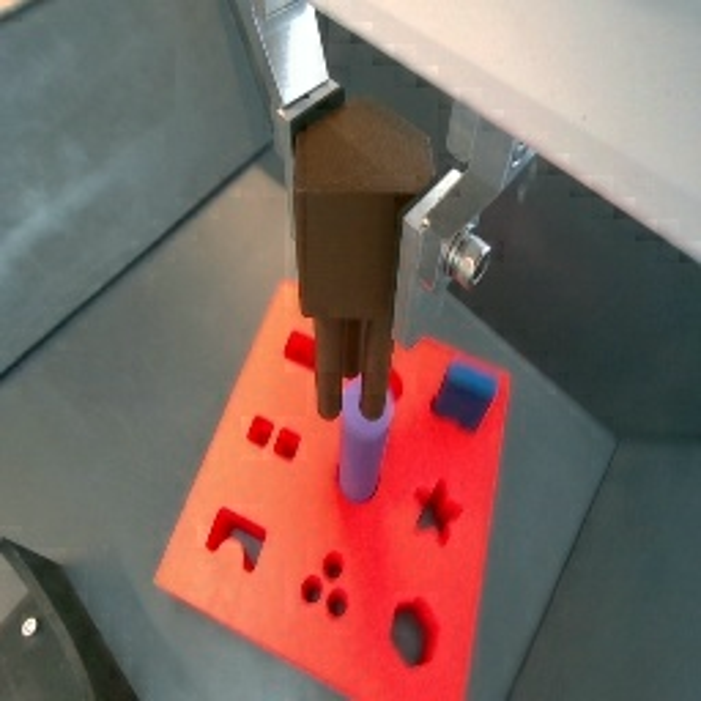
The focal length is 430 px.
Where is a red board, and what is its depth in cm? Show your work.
Pixel: (329, 581)
Endpoints: (213, 445), (483, 557)
Size in the image = √((483 - 213)² + (557 - 445)²) = 292 px
Real size ≈ 22.7 cm
Depth = focal length · real size / size in the image = 430 · 22.7 / 292 = 33.4 cm
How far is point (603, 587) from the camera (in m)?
0.339
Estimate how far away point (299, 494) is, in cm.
34.3
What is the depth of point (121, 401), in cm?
42.5
